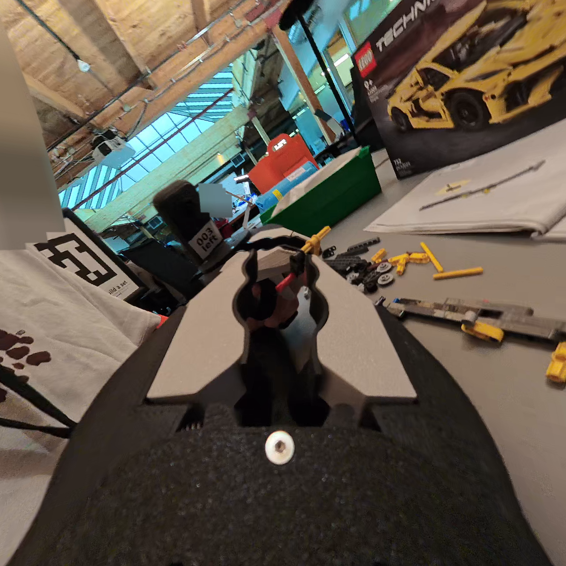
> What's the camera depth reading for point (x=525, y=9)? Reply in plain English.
Along the camera's viewing axis, point (x=525, y=9) is 279 millimetres out.
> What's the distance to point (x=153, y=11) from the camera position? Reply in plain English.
Seen from the camera, point (x=153, y=11) lies at a depth of 3278 millimetres.
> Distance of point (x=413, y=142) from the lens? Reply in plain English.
The camera is separated from point (x=413, y=142) by 475 millimetres.
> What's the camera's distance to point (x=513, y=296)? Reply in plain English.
The distance from the camera to point (x=513, y=296) comes out to 182 millimetres.
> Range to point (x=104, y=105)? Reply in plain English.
Relative to the camera, point (x=104, y=105) sits at a depth of 3701 millimetres.
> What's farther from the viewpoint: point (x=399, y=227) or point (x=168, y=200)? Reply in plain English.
Given point (x=399, y=227) and point (x=168, y=200), the farther one from the lens is point (x=399, y=227).
